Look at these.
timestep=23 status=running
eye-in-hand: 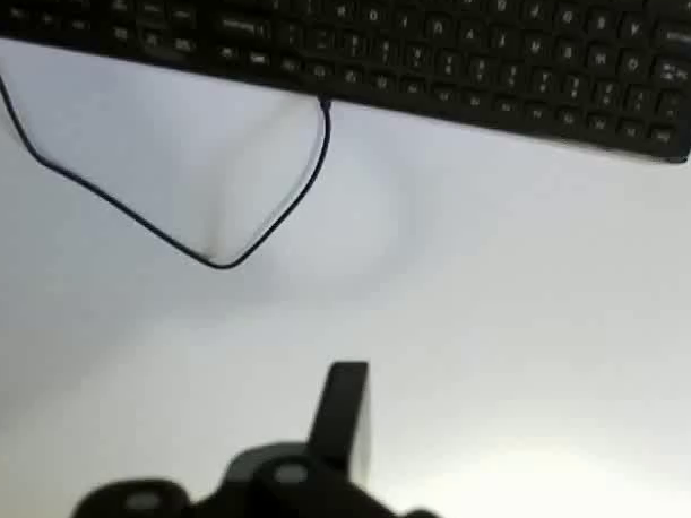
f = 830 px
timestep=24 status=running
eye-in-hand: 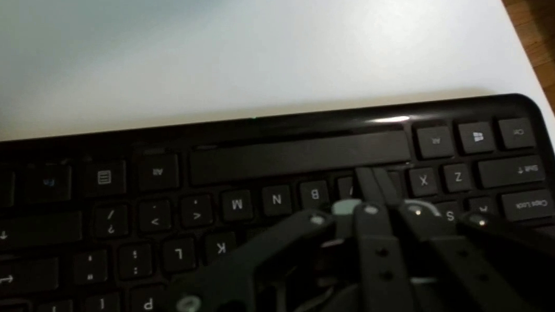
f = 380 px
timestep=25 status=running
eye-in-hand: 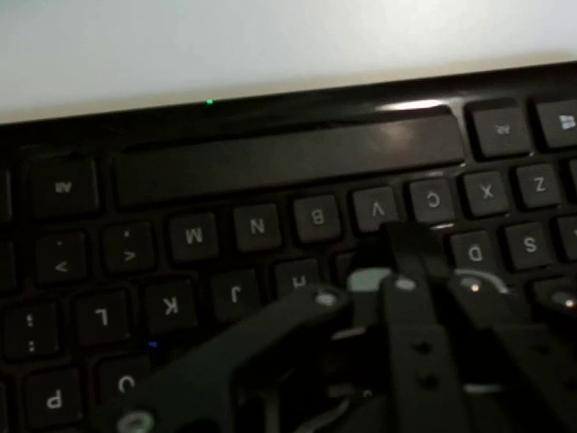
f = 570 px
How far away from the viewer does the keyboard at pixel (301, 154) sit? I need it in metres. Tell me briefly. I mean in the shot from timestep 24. I'd say 0.195m.
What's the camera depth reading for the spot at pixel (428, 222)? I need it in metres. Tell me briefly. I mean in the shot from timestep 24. Estimated at 0.118m.
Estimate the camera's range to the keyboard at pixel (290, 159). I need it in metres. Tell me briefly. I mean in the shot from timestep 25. The camera is 0.181m from the keyboard at pixel (290, 159).
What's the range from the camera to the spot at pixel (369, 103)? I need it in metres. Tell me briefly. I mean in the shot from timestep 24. I'd say 0.218m.
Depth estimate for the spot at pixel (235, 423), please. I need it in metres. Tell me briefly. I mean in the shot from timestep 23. It's 0.710m away.
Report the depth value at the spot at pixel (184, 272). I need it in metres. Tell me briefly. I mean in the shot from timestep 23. It's about 0.632m away.
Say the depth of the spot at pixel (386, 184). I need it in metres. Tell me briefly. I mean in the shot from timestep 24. It's about 0.148m away.
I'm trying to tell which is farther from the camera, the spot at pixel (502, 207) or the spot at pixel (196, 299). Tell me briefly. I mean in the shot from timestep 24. The spot at pixel (502, 207), it's more distant.
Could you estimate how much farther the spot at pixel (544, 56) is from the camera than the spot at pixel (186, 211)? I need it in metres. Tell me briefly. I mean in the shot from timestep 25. The spot at pixel (544, 56) is 0.039m farther back.
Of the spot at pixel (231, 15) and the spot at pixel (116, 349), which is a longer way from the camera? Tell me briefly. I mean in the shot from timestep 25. The spot at pixel (231, 15), I'd say.
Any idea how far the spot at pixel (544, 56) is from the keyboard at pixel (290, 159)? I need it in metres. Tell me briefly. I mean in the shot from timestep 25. approx 0.112m
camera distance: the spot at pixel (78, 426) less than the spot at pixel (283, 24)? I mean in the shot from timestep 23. no
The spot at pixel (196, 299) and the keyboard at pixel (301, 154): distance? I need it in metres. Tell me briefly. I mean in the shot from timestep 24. Best guess: 0.115m.
